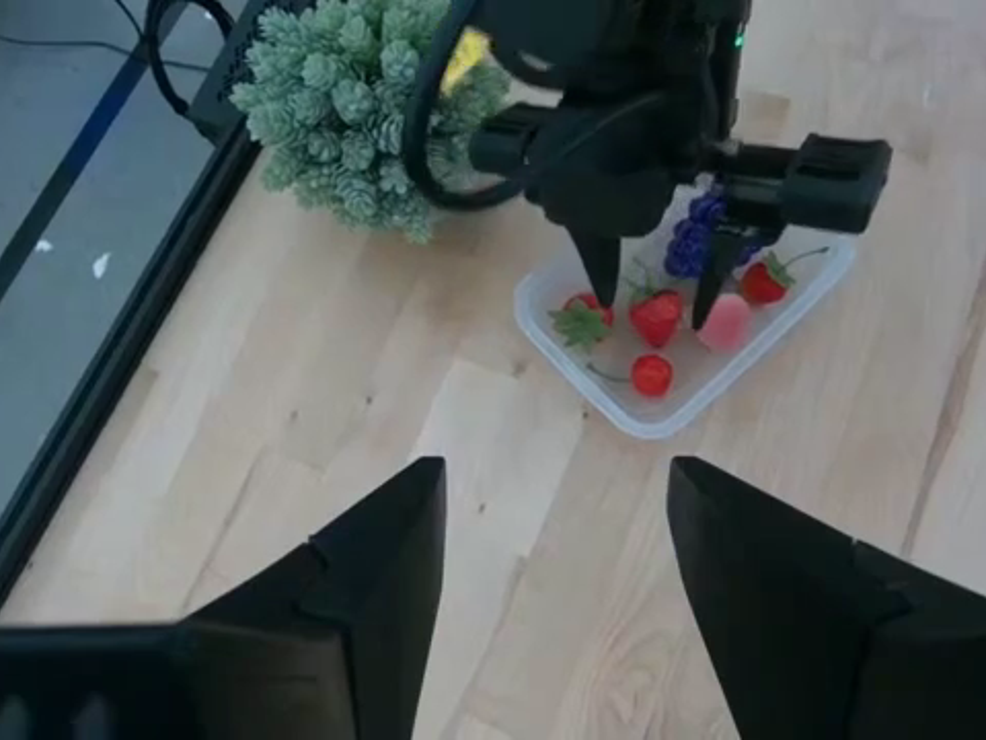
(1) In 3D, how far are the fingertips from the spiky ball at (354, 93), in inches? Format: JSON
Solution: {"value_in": 11.5}
